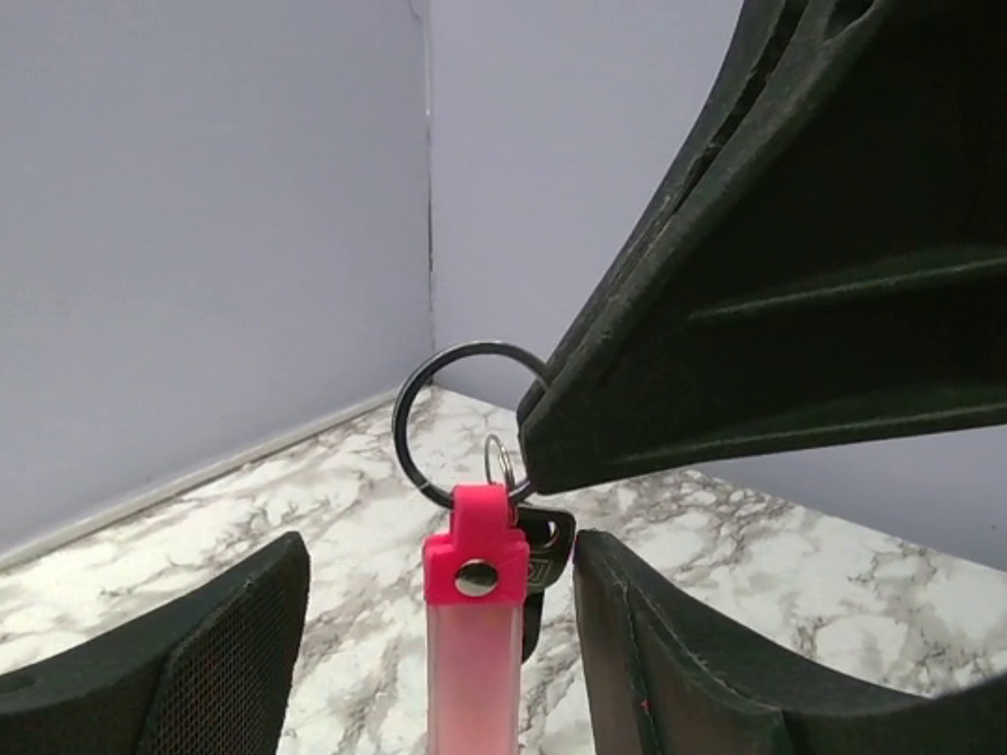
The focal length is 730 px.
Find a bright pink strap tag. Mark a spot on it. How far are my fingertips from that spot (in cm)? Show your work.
Where the fingertips would meet: pixel (441, 548), depth: about 14.9 cm
Bright pink strap tag: pixel (476, 632), depth: about 13.4 cm
Ahead = object depth - fingertip depth = 13.4 - 14.9 = -1.5 cm
Right of the fingertips: about 0.7 cm
Down from the fingertips: about 1.4 cm
Total distance = sqrt(ahead^2 + right^2 + down^2) = sqrt((-1.5)^2 + 0.7^2 + 1.4^2) = 2.2 cm
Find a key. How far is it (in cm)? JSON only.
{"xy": [551, 530], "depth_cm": 13.6}
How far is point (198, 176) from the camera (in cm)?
62.5
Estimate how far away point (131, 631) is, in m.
0.09
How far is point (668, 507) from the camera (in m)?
0.65
